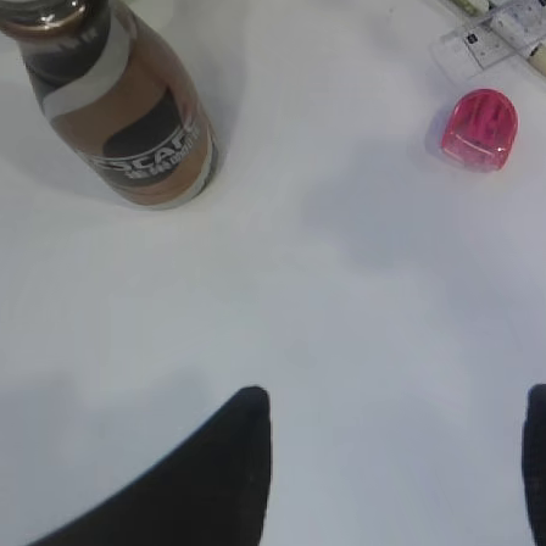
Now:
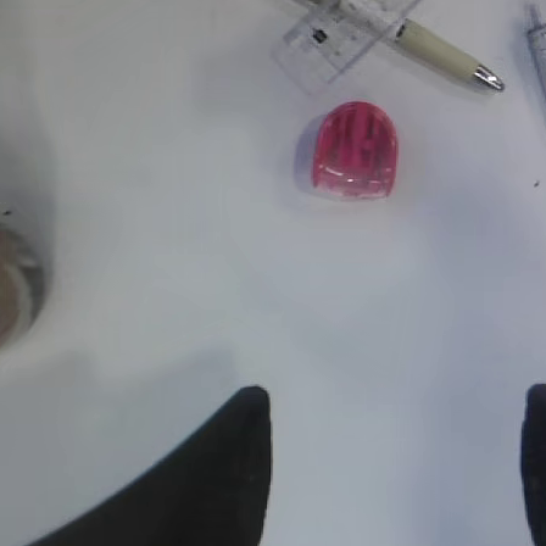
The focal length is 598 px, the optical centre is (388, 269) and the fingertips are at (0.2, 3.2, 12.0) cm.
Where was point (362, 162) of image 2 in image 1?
[485, 138]
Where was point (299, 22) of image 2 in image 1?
[455, 29]
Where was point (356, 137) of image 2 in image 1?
[485, 116]
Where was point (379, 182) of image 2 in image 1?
[495, 157]
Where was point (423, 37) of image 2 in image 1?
out of view
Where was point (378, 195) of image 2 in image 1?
[491, 169]
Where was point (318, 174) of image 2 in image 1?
[447, 140]
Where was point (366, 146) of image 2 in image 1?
[491, 126]
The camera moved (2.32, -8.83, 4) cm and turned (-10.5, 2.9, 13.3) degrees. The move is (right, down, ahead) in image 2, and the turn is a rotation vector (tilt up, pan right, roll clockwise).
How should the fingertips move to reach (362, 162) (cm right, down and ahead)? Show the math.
In image 1: (485, 138)
Lens distortion: small
Without the rotation = (485, 138) rotated by (10.5, -2.9, -13.3) degrees = (412, 2)
Shift in y = 2 - 162 = -160 px
Pixels from centre = 2 - 269 = -267 px
Depth = (focal length * move down - pixels from centre * move ahead) / shift = (598 * (-8.83) - (-267) * 4) / (-160) = (-5280.34 - (-1068)) / (-160) = -4212.34 / (-160) = 26.3 cm
Right of the camera = (x - centre x) * depth / focal length = (362 - 388) * 26.3 / 598 = -1.1 cm
Down from the camera = (y - centre y) * depth / focal length = (162 - 269) * 26.3 / 598 = -4.7 cm
From the fingertips = (right, down, depth) - fingertips = (-1.1, -4.7, 26.3) - (0.2, 3.2, 12.0) = (-1.3, -7.9, 14.3) cm
Between the fingers? no
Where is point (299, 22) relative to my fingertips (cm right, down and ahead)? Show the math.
In image 1: (455, 29)
Lens distortion: small
Without the rotation = (455, 29) rotated by (10.5, -2.9, -13.3) degrees = (354, -115)
Shift in y = -115 - 22 = -137 px
Pixels from centre = -115 - 269 = -384 px
Depth = (focal length * move down - pixels from centre * move ahead) / shift = (598 * (-8.83) - (-384) * 4) / (-137) = (-5280.34 - (-1536)) / (-137) = -3744.34 / (-137) = 27.3 cm
Right of the camera = (x - centre x) * depth / focal length = (299 - 388) * 27.3 / 598 = -4.1 cm
Down from the camera = (y - centre y) * depth / focal length = (22 - 269) * 27.3 / 598 = -11.3 cm
From the fingertips = (right, down, depth) - fingertips = (-4.1, -11.3, 27.3) - (0.2, 3.2, 12.0) = (-4.3, -14.5, 15.3) cm
Between the fingers? no
